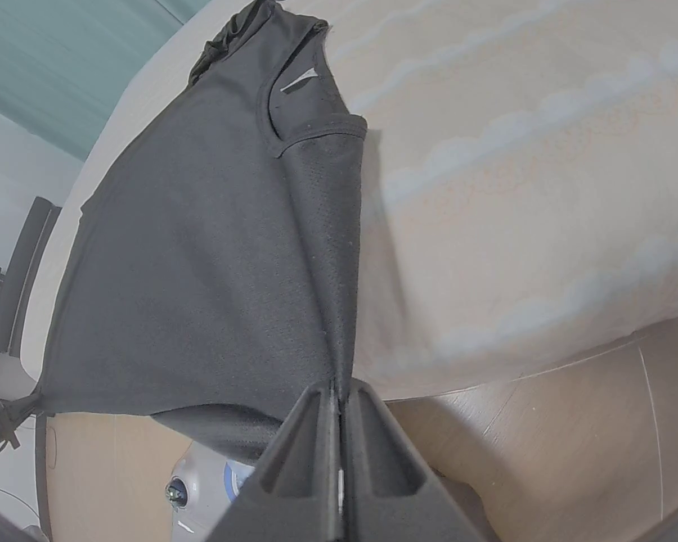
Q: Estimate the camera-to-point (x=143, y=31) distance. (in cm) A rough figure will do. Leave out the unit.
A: 113
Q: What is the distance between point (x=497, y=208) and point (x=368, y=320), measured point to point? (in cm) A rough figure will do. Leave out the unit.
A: 7
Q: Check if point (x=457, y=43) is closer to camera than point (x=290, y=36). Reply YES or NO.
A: YES
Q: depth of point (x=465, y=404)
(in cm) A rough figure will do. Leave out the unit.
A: 44
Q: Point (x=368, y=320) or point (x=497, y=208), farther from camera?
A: point (x=368, y=320)
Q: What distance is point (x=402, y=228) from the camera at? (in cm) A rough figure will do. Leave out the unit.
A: 12
